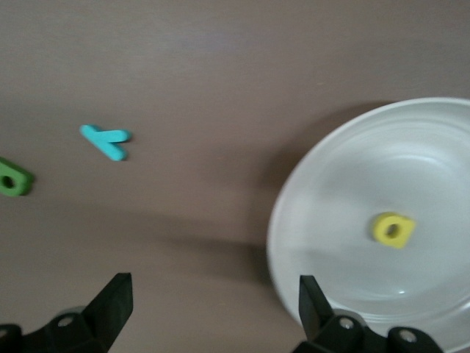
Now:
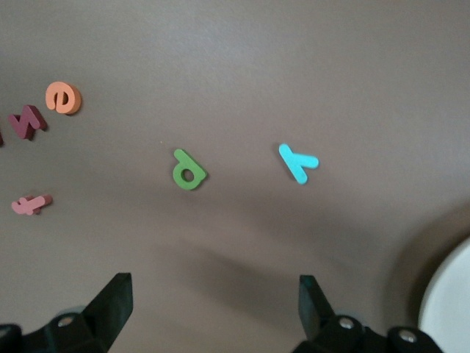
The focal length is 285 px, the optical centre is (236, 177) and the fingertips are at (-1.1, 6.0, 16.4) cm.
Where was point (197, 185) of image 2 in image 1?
[23, 189]
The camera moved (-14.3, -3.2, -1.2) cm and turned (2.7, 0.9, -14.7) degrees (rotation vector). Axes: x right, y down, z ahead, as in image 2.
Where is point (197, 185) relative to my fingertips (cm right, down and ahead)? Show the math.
Same point in image 1: (23, 189)
Lens distortion: small
Without the rotation = (23, 189) rotated by (-2.7, -0.9, 14.7) degrees = (19, 147)
Disparity in x = 19 − 197 = -178 px
Pixels from centre = 19 − 236 = -217 px
Depth = (focal length × move right − pixels from centre × move ahead) ÷ disparity = (285 × (-14.3) − (-217) × (-1.2)) ÷ (-178) = (-4075.5 − 260.4) ÷ (-178) = -4335.9 ÷ (-178) = 24.4 cm
Right of the camera = (x − centre x) × depth ÷ focal length = (197 − 236) × 24.4 ÷ 285 = -3.3 cm
Down from the camera = (y − centre y) × depth ÷ focal length = (185 − 177) × 24.4 ÷ 285 = 0.7 cm
Offset = (right, down, depth) − fingertips = (-3.3, 0.7, 24.4) − (-1.1, 6.0, 16.4) = (-2.2, -5.3, 8.0) cm
Between the fingers? no
